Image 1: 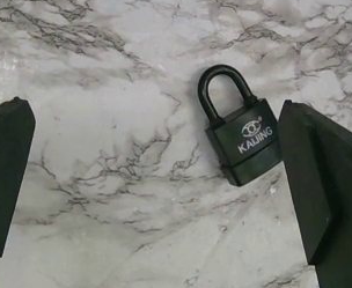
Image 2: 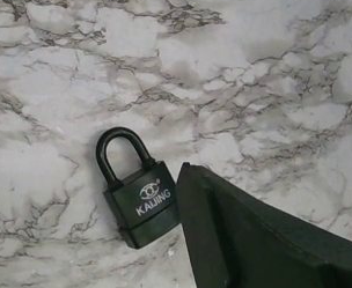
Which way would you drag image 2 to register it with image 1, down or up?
Up
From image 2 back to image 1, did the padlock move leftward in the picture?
No
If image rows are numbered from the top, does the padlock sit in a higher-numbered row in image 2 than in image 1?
Yes
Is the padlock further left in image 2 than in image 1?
Yes
